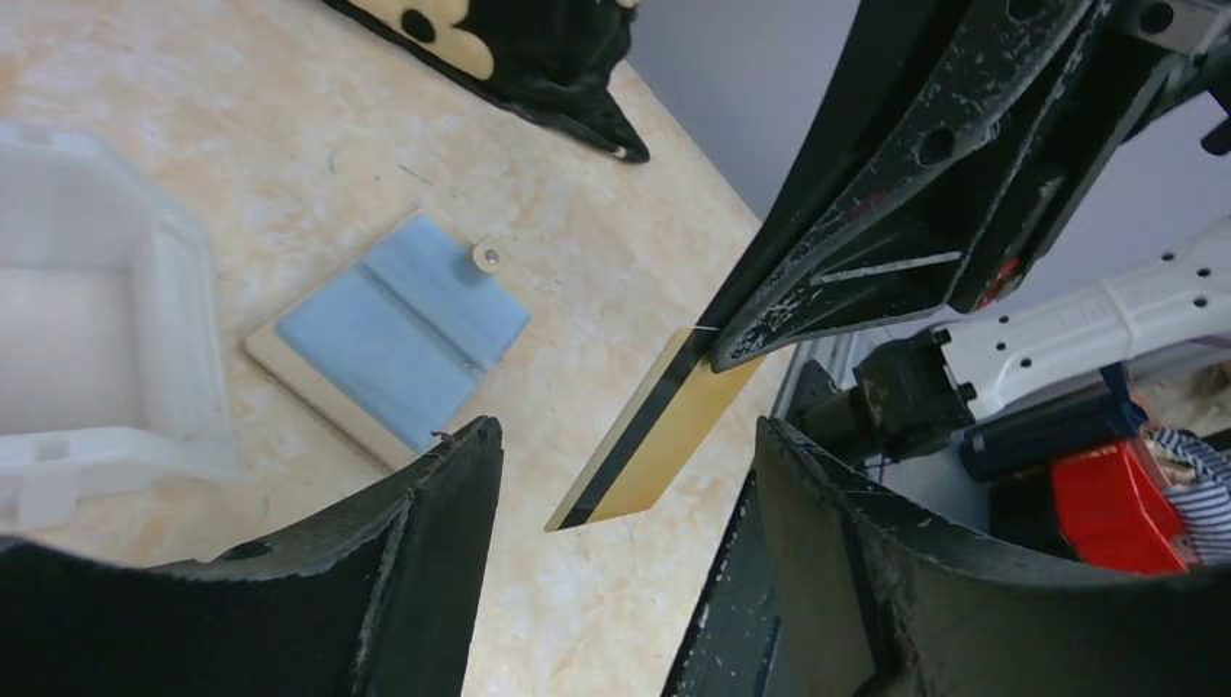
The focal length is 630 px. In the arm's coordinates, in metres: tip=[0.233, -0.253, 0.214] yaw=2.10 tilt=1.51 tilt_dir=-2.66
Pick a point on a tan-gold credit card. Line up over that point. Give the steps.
Tan-gold credit card: at (677, 405)
Where the gripper would land: (364, 606)
Offset right in the image ≈ 0.034 m
Offset up in the image ≈ 0.029 m
Image right, in the arm's axes = (cos(yaw), sin(yaw)) = (cos(2.10), sin(2.10)) = (-0.505, 0.863)
Image up, in the arm's axes = (-sin(yaw), cos(yaw)) = (-0.863, -0.505)
Move = offset right × image right + offset up × image up = 0.034 × (-0.505, 0.863) + 0.029 × (-0.863, -0.505) = (-0.042, 0.015) m
Target = tip + move = (0.233, -0.253) + (-0.042, 0.015) = (0.191, -0.238) m
Length of the move = √((-0.042)² + 0.015²) = 0.045 m
Lined up before the move (within 0.02 m)? 0.045 ≥ 0.02, so no
